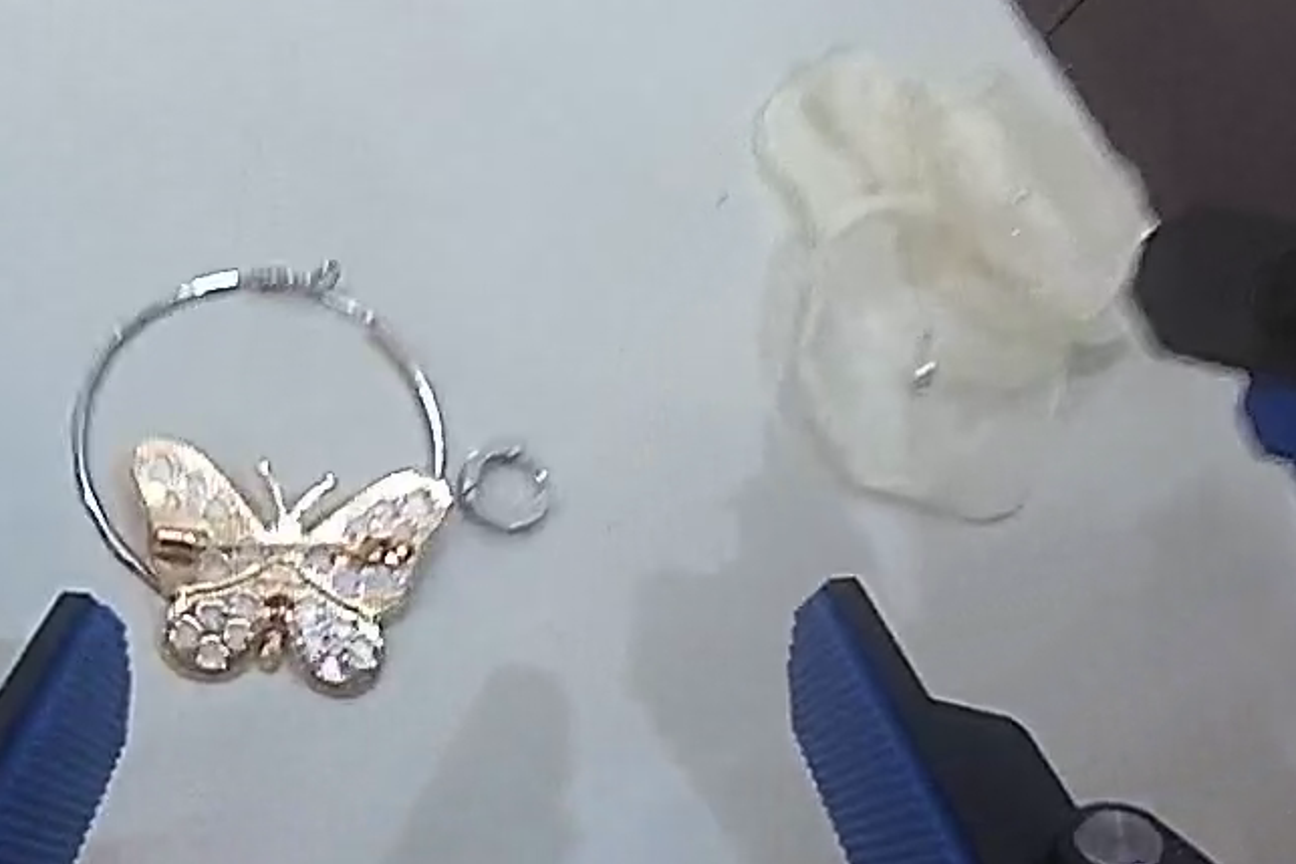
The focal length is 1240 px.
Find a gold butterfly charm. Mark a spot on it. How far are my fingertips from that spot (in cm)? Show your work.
Where the fingertips would meet: at (462, 601), depth ≈ 13.1 cm
Gold butterfly charm: at (267, 593), depth ≈ 15.7 cm
Forward = object depth - fingertip depth = 15.7 - 13.1 = 2.6 cm
Right of the fingertips ≈ -2.6 cm
Down from the fingertips ≈ 0.6 cm
Distance = sqrt(forward^2 + right^2 + down^2) = sqrt(2.6^2 + (-2.6)^2 + 0.6^2) = 3.7 cm
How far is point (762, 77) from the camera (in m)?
0.233
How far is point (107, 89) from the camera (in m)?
0.190
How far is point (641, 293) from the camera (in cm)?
20.0
